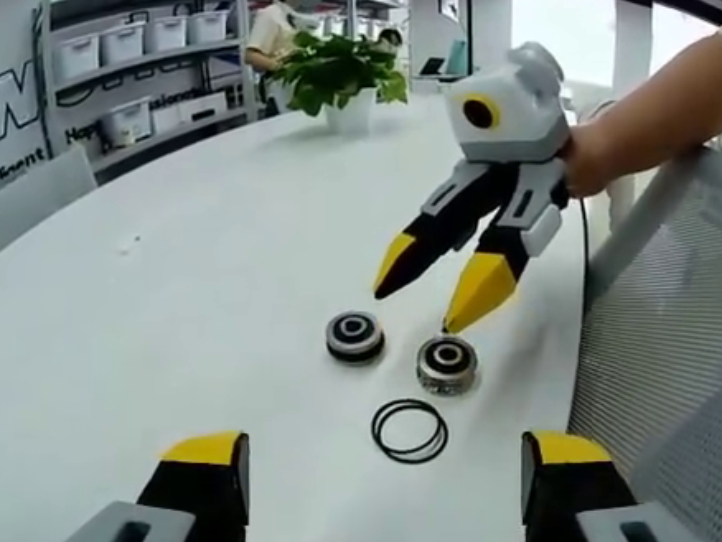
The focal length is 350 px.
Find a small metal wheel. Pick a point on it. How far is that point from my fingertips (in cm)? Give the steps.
Where the fingertips would meet: pixel (409, 440), depth ≈ 11.6 cm
Small metal wheel: pixel (353, 333), depth ≈ 24.9 cm
Ahead = object depth − fingertip depth = 24.9 − 11.6 = 13.3 cm
Right of the fingertips ≈ -3.7 cm
Down from the fingertips ≈ -1.8 cm
Distance = √(ahead² + right² + down²) = √(13.3² + (-3.7)² + (-1.8)²) = 13.9 cm
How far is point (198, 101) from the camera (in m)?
2.058
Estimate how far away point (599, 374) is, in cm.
25.5
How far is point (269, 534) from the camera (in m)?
0.144
